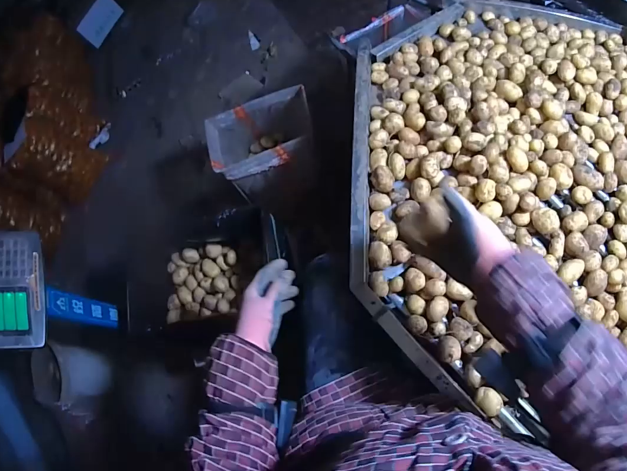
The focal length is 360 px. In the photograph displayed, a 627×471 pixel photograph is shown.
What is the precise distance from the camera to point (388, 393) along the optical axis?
505 mm

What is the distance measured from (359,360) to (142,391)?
133.7cm

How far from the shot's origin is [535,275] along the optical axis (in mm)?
306

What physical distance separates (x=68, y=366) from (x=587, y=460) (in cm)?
161.0

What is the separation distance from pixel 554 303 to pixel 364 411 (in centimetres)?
27.8

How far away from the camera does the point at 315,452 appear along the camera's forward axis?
1.291 feet

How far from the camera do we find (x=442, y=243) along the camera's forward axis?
0.42 meters

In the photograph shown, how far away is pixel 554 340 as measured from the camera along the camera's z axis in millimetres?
277

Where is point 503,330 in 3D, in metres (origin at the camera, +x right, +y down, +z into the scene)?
(0.185, 0.098, 0.316)

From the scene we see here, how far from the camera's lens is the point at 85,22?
5.393 feet

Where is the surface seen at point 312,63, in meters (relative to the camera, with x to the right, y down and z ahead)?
(-0.031, -0.834, 1.644)

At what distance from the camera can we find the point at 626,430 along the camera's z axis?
189 mm

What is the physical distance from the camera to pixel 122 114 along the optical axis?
1.77m

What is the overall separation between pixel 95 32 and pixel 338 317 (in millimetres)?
2232

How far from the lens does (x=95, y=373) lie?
1257 mm

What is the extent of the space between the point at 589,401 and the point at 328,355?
1.260ft

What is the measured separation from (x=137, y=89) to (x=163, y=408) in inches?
64.75

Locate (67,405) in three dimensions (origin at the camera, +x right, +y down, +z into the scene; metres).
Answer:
(-1.061, 0.701, 1.135)
